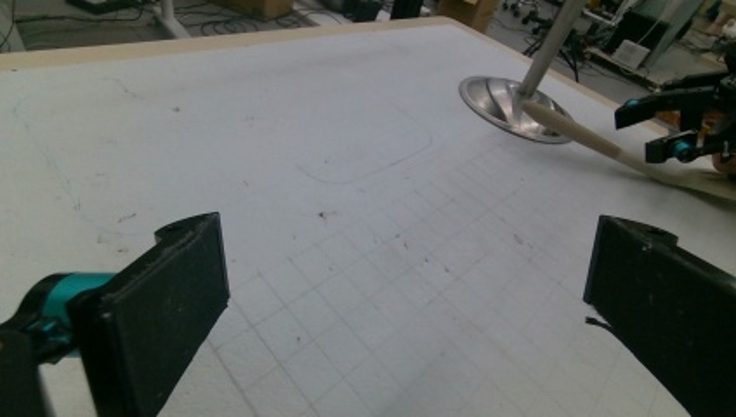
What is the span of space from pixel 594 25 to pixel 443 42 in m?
3.68

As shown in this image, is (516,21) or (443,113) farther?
(516,21)

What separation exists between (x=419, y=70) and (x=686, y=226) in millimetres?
329

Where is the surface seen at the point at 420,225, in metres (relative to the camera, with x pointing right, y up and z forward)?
(0.038, -0.012, 0.270)

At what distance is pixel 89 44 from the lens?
1.52 meters

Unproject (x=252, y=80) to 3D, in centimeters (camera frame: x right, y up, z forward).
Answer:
(-11.2, 12.4, 36.3)

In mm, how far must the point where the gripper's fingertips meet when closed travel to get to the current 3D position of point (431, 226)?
162

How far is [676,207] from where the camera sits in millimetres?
380

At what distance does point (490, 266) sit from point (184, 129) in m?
0.25

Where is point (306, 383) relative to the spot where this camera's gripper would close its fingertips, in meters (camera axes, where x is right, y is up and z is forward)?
(-0.038, -0.074, 0.061)

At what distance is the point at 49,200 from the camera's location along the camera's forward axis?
21.3cm

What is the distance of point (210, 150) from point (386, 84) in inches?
8.80

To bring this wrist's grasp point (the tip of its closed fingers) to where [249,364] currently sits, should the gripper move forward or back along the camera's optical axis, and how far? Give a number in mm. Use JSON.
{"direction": "forward", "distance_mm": 61}

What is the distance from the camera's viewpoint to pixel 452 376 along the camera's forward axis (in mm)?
193

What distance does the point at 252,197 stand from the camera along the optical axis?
0.25 metres

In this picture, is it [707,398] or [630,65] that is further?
[630,65]

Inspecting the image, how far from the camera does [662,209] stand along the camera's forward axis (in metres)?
0.37

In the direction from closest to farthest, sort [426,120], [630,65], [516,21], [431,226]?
1. [431,226]
2. [426,120]
3. [630,65]
4. [516,21]

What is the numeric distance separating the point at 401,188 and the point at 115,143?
0.21 m

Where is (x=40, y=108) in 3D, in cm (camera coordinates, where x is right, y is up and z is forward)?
(-23.3, 7.1, 26.6)

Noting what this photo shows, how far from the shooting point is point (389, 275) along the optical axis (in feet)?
0.76

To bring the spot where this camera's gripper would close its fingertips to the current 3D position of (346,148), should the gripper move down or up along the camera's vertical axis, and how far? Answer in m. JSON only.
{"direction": "up", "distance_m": 0.058}

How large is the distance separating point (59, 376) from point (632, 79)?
12.732 feet

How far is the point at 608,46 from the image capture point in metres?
3.22

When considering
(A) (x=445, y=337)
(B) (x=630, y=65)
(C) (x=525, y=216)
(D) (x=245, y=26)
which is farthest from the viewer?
(B) (x=630, y=65)

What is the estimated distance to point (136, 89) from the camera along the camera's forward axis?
30.8 cm

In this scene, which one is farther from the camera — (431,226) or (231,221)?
(431,226)
